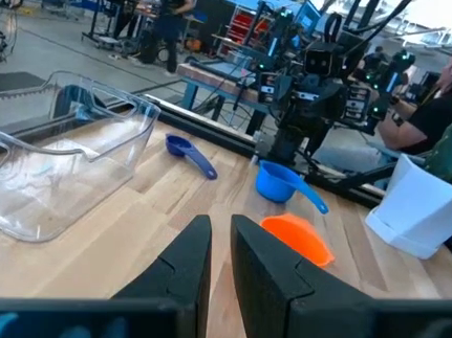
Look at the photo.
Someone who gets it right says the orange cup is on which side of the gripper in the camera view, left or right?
Right

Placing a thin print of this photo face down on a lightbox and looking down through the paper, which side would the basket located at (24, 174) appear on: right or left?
Right

